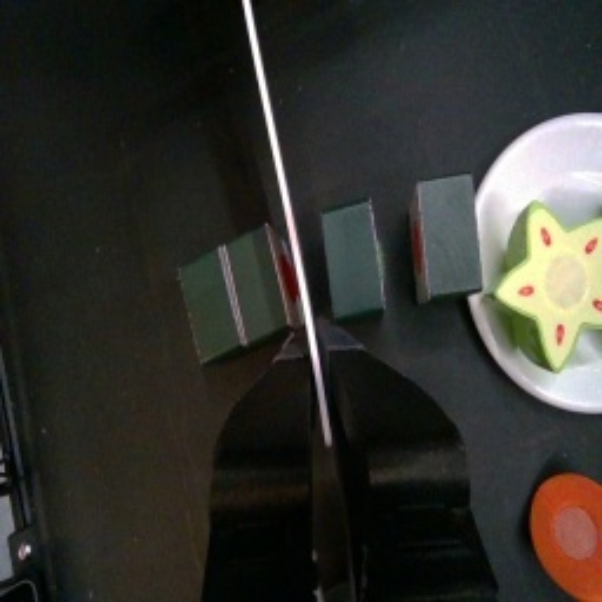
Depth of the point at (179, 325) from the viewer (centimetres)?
17.7 cm
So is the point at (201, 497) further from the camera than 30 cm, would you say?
No
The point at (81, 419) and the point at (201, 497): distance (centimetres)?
6.9 cm
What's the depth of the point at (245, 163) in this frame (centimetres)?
17.7 cm
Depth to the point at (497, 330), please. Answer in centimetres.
15.2 cm
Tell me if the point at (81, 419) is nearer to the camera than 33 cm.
Yes
